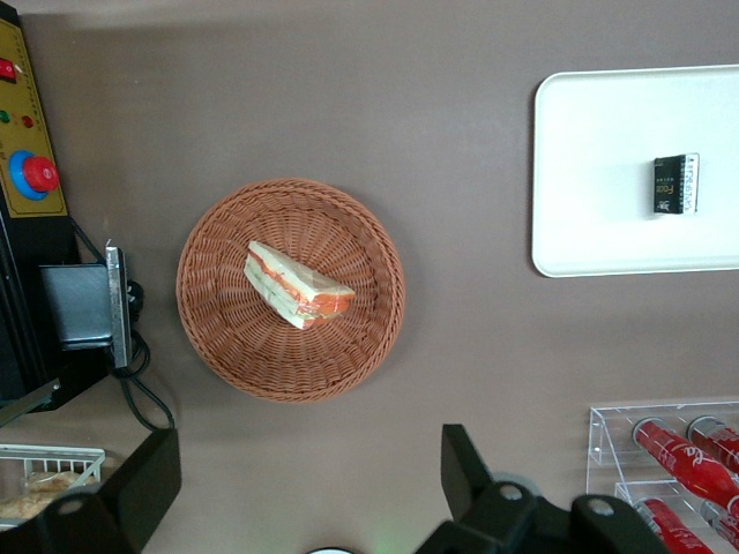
The segment joining the red button at pixel [35, 176] and the cream tray at pixel [601, 221] has a length of 28.4 inches.
The distance from the camera to the small black packet at pixel [676, 185] is 22.1 inches.
Of the pair the spot at [643, 336] and the sandwich at pixel [297, 285], the one farther out is the spot at [643, 336].
